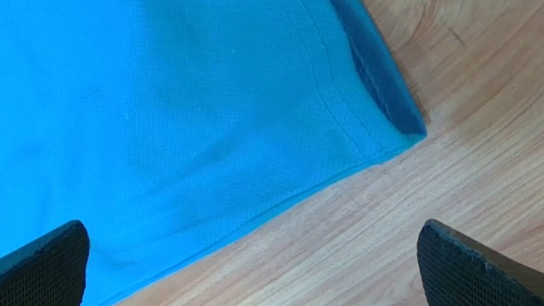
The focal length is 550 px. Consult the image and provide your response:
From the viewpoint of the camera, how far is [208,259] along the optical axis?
0.231 metres

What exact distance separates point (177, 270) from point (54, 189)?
0.066 meters

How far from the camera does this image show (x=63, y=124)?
22.5 cm

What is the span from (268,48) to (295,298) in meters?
0.104

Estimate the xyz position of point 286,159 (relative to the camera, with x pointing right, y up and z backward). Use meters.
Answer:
(0.005, -0.002, -0.198)

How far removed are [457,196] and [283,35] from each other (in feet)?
0.255

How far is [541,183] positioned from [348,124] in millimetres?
62

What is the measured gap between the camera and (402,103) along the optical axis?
0.575 ft

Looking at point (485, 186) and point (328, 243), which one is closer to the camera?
point (485, 186)

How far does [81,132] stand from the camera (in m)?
0.224

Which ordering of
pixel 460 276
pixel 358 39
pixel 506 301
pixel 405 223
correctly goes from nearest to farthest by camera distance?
pixel 506 301 → pixel 460 276 → pixel 358 39 → pixel 405 223

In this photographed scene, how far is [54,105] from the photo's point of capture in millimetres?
223

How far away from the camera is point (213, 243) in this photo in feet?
0.743

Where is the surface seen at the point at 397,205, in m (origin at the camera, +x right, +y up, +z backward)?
(0.043, -0.018, -0.192)

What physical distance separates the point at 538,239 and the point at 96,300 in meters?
0.197

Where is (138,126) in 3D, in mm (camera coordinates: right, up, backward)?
(-52, 10, -213)

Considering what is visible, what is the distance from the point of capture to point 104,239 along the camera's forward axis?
246mm

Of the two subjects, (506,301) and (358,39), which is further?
(358,39)

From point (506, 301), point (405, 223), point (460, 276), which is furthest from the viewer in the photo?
point (405, 223)

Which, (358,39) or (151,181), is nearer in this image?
(358,39)

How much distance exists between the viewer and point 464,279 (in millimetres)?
115

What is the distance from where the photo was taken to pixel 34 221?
0.257m

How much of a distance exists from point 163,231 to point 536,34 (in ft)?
0.513
